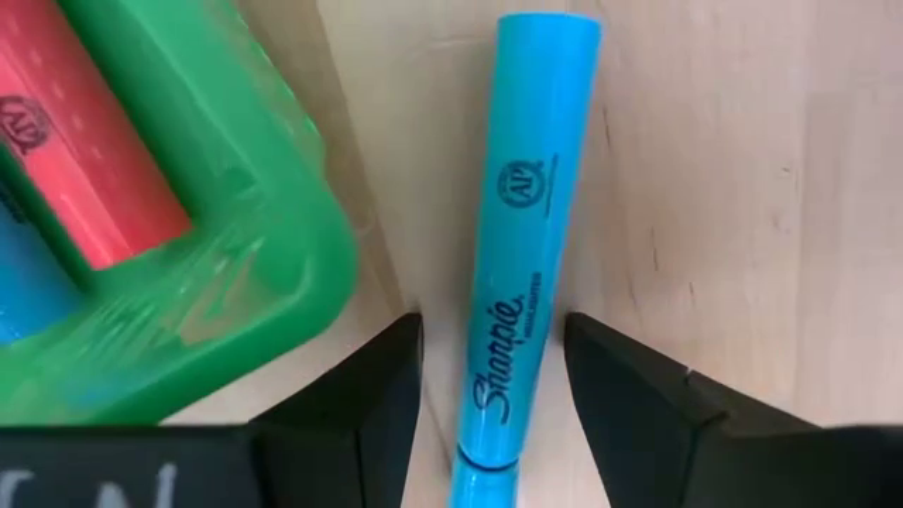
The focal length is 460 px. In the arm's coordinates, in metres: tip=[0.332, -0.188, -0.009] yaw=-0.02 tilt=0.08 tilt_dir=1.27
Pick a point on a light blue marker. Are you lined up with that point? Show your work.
Light blue marker: pixel (521, 268)
Going straight down, the gripper lands at: (497, 337)
Gap right in the picture ≈ 0.003 m
Gap up in the picture ≈ 0.022 m
Picture right, in the arm's axes = (cos(yaw), sin(yaw)) = (cos(-0.02), sin(-0.02)) = (1.000, -0.020)
Picture up, in the arm's axes = (-sin(yaw), cos(yaw)) = (0.020, 1.000)
Move = gap right · picture right + gap up · picture up = 0.003 · (1.000, -0.020) + 0.022 · (0.020, 1.000) = (0.003, 0.022) m
New position = tip + move = (0.332, -0.188) + (0.003, 0.022) = (0.335, -0.166) m
Distance to move = √(0.003² + 0.022²) = 0.022 m
Lined up (within 0.02 m)? 0.022 ≥ 0.02, so no
